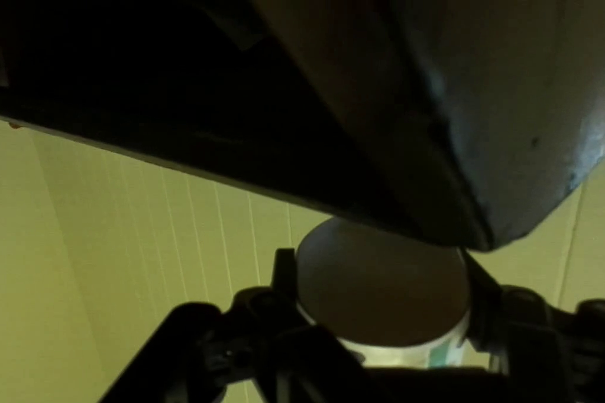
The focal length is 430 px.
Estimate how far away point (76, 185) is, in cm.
112.0
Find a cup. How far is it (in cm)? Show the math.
Location: (385, 290)
Edge pixels: (297, 278), (467, 321)
Apparent size = √((467 − 297)² + (321 − 278)²) = 175 px
True size ≈ 5.4 cm
Depth = focal length × true size ÷ apparent size = 430 × 5.4 ÷ 175 = 13.3 cm
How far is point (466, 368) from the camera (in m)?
0.099
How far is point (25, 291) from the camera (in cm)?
131.3
